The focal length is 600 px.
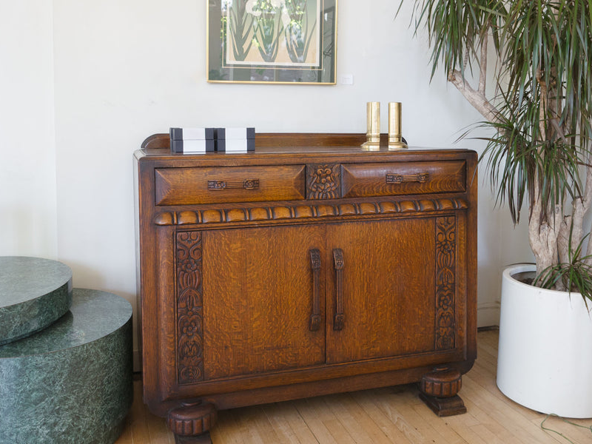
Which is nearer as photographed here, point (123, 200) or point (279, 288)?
point (279, 288)

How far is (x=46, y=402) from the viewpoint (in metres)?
1.70

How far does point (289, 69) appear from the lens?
96.2 inches

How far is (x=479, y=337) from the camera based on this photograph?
9.50 feet

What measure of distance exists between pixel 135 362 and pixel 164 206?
0.95m

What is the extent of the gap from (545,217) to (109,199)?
5.35 feet

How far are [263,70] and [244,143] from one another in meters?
0.49

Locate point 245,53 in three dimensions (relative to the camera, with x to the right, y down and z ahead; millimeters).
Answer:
(-200, -663, 2370)

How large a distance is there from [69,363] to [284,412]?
2.63 ft

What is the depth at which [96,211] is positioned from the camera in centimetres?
233

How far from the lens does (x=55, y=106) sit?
222cm

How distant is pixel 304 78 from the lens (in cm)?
247

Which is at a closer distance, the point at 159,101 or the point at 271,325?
the point at 271,325

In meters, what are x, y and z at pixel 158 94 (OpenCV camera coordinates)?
(-0.53, -0.49, 2.32)

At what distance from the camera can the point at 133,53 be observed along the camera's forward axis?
2272 mm

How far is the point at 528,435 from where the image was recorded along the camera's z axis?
2.01 meters

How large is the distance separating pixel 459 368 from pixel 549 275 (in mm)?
467

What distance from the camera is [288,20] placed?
2.40 meters

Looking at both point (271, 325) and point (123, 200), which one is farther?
point (123, 200)

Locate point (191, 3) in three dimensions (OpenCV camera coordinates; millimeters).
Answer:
(-402, -839, 2306)

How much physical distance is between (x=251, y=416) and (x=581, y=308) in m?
1.19
